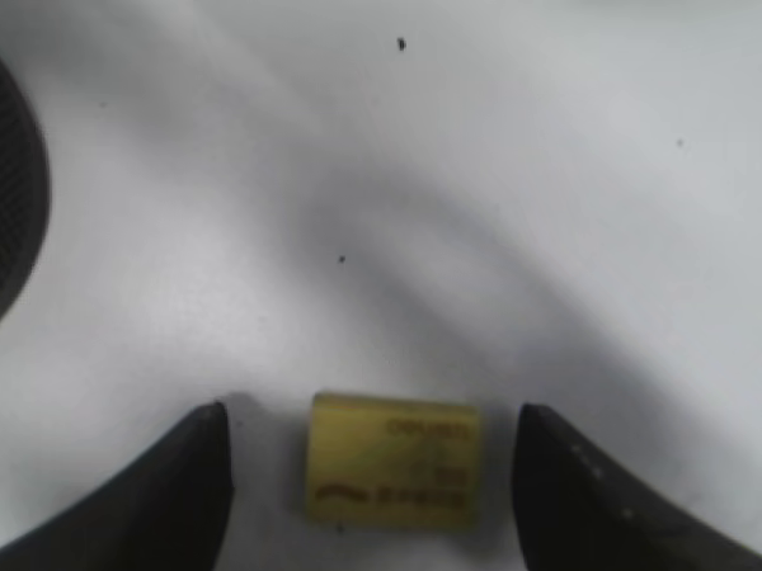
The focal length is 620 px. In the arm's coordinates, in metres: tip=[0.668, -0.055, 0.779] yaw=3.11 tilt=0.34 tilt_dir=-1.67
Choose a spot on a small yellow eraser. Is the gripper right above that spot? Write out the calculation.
Small yellow eraser: at (390, 459)
Spot straight below the gripper: (370, 465)
Error right in the picture ~ 0.003 m
Error up in the picture ~ 0.002 m
Picture right, in the arm's axes = (cos(yaw), sin(yaw)) = (cos(3.11), sin(3.11)) = (-1.000, 0.032)
Picture up, in the arm's axes = (-sin(yaw), cos(yaw)) = (-0.032, -1.000)
Move = error right * picture right + error up * picture up = 0.003 * (-1.000, 0.032) + 0.002 * (-0.032, -1.000) = (-0.003, -0.002) m
Target = tip + move = (0.668, -0.055) + (-0.003, -0.002) = (0.665, -0.057) m
Length of the move = sqrt((-0.003)**2 + (-0.002)**2) = 0.004 m
Lined up (within 0.02 m)? 0.004 < 0.02, so yes
